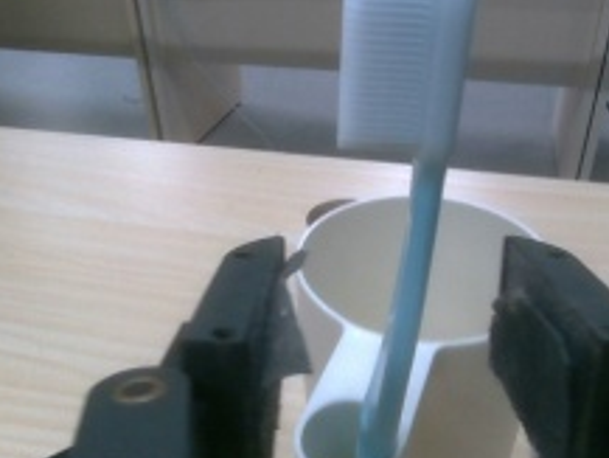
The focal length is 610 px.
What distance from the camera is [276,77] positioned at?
223.9 cm

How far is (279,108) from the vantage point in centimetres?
221.4

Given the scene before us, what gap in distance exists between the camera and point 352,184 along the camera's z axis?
41.5cm

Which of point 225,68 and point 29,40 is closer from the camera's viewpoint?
point 29,40

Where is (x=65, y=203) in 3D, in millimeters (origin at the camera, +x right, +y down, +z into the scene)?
(-155, -16, 406)

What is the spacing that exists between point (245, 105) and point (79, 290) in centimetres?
196.4

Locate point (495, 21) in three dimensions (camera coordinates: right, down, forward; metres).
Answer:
(0.448, -0.486, 1.414)

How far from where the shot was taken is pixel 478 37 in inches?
56.93

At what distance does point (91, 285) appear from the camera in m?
0.332

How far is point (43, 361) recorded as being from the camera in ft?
0.934

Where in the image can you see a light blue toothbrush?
(419, 229)

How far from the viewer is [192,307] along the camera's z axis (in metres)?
0.313

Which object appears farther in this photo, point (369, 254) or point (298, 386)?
point (298, 386)

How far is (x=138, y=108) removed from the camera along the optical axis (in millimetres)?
2257

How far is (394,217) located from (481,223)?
0.029 m

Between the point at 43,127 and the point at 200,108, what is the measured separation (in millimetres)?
601

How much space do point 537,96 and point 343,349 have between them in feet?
7.637

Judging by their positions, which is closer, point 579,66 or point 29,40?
point 579,66
